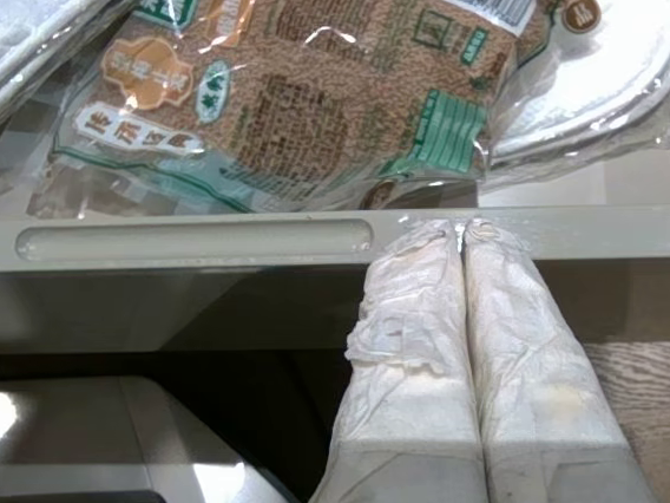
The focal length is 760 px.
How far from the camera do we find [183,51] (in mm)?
459

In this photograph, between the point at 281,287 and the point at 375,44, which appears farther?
the point at 375,44

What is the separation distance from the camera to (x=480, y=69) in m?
0.38

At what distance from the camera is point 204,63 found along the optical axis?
1.491 ft

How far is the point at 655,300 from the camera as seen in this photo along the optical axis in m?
0.29

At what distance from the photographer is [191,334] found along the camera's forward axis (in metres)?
0.35

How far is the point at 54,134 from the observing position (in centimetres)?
46.3

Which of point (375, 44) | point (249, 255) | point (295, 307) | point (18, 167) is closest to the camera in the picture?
point (249, 255)

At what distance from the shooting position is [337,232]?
9.98 inches

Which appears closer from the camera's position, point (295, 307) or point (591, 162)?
point (295, 307)

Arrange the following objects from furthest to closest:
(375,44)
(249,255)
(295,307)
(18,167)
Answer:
(18,167)
(375,44)
(295,307)
(249,255)

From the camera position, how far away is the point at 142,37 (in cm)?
46.4

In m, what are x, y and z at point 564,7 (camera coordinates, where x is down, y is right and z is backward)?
(-0.131, 0.124, -0.406)

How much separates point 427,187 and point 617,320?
127 millimetres

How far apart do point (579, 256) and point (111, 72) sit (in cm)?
32.8

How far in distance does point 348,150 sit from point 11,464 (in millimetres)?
385

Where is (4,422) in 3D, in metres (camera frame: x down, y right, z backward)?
(0.136, -0.261, -0.612)

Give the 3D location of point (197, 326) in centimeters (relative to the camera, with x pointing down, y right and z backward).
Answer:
(3.3, -6.0, -33.6)

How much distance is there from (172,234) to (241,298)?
1.72 inches

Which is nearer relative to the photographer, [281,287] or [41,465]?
[281,287]

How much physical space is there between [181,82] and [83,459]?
12.25 inches

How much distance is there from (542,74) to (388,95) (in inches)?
3.76

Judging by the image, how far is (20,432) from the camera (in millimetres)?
607
